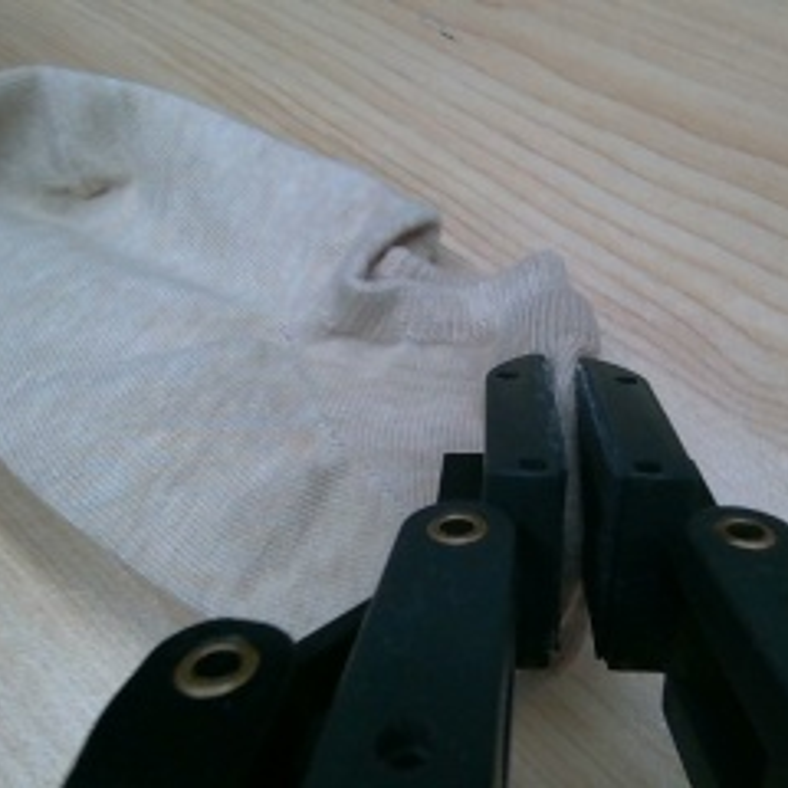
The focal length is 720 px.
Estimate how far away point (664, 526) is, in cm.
7.6
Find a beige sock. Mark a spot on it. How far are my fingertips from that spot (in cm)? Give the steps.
Where the fingertips would meet: pixel (557, 435), depth ≈ 11.2 cm
Beige sock: pixel (172, 303), depth ≈ 13.7 cm
Ahead = object depth - fingertip depth = 13.7 - 11.2 = 2.5 cm
Right of the fingertips ≈ -7.2 cm
Down from the fingertips ≈ -2.4 cm
Total distance = √(ahead² + right² + down²) = √(2.5² + (-7.2)² + (-2.4)²) = 8.0 cm
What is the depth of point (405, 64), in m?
0.199
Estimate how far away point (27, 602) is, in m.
0.121
